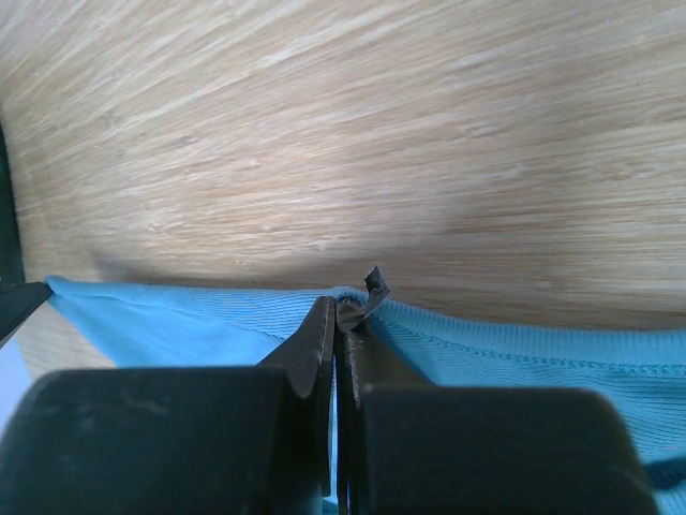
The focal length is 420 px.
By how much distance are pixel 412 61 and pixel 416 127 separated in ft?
0.08

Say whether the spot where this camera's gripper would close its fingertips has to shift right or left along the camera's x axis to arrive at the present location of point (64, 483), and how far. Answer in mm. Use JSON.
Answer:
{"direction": "left", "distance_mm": 17}

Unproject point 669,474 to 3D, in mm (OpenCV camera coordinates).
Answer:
(106, 71, 136)

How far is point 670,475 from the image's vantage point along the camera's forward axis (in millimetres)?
136

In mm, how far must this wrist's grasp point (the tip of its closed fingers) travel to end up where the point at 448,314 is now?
54

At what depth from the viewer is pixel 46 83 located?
34.2 centimetres

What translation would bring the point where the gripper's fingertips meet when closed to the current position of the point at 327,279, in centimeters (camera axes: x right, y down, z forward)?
(-0.6, -0.7, 6.3)

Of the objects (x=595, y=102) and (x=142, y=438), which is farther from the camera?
(x=595, y=102)

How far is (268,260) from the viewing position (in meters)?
0.23

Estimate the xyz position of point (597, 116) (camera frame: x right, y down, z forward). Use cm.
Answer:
(7.7, -4.3, 12.6)

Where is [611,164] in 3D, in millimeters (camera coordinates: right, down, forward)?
(82, -28, 127)

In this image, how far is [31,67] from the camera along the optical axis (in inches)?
13.78

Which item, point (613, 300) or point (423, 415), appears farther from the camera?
point (613, 300)

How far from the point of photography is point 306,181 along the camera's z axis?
203 mm

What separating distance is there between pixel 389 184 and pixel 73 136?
299mm

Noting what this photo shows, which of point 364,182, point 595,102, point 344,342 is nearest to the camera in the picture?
point 344,342

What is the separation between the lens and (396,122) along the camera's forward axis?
0.546ft

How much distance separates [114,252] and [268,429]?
0.37 m

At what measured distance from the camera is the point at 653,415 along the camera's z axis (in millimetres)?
135

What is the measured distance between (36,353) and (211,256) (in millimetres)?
521

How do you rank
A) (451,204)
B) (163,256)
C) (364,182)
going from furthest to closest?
(163,256), (364,182), (451,204)

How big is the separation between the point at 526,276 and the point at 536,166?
3.9cm

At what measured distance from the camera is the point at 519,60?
13.4 centimetres

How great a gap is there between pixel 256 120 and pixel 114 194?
176 millimetres

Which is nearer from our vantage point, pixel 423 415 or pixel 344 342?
pixel 423 415

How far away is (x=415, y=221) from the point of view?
173 millimetres

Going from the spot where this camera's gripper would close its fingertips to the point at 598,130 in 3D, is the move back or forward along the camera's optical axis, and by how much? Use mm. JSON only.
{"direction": "back", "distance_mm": 23}
